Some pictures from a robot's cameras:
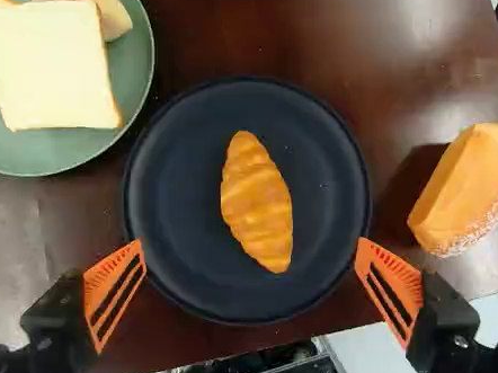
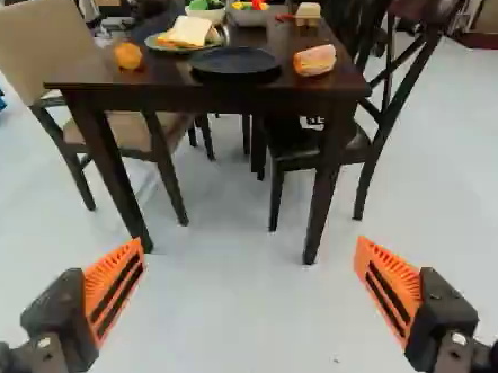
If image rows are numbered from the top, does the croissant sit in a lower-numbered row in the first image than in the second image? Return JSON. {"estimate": "no"}
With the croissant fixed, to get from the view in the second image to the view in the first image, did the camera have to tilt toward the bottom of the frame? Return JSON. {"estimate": "no"}
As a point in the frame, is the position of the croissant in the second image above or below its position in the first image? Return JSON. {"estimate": "above"}
